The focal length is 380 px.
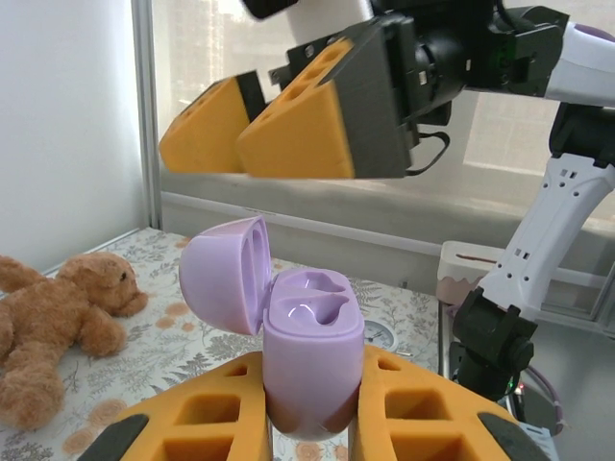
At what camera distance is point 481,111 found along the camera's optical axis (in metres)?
0.742

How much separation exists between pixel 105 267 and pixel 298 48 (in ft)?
1.649

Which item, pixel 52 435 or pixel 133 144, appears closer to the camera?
pixel 52 435

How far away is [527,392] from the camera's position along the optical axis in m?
0.530

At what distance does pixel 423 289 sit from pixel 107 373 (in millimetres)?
668

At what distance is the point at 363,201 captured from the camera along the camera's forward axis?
2.842 ft

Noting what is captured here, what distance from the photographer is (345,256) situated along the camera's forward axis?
0.919 metres

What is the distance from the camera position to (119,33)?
0.806 metres

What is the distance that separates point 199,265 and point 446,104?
0.231 meters

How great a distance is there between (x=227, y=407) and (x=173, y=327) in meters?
0.571

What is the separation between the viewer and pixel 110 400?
458 mm

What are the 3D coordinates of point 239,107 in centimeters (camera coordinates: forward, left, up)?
(21.5, 3.6, 7.0)

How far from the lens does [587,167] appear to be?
0.406 metres

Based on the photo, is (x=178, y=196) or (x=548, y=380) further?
(x=178, y=196)

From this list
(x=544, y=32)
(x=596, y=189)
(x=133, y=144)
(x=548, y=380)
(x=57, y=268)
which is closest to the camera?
(x=544, y=32)

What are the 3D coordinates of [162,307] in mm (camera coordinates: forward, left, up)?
(643, 239, -131)

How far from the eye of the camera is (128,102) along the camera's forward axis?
0.872 metres

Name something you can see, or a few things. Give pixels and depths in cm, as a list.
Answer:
- open lilac charging case [307, 355]: 6.6 cm
